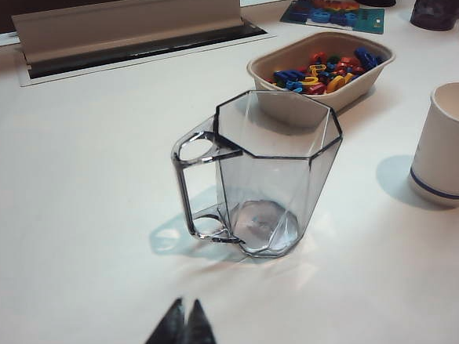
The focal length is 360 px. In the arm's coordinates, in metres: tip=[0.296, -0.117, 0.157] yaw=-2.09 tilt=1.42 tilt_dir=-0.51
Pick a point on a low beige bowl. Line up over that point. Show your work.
Low beige bowl: at (321, 73)
Spot straight below the gripper: below the image
Error right in the image ≈ 0.124 m
Error up in the image ≈ 0.374 m
Image right, in the arm's axes = (cos(yaw), sin(yaw)) = (cos(-2.09), sin(-2.09)) = (-0.496, -0.868)
Image up, in the arm's axes = (-sin(yaw), cos(yaw)) = (0.868, -0.496)
Move = error right × image right + error up × image up = 0.124 × (-0.496, -0.868) + 0.374 × (0.868, -0.496) = (0.263, -0.293) m
Goal = tip + move = (0.296, -0.117) + (0.263, -0.293) = (0.559, -0.410) m
Length of the move = √(0.263² + (-0.293)²) = 0.394 m
Lined up to begin with (within 0.02 m)? 0.394 ≥ 0.02, so no
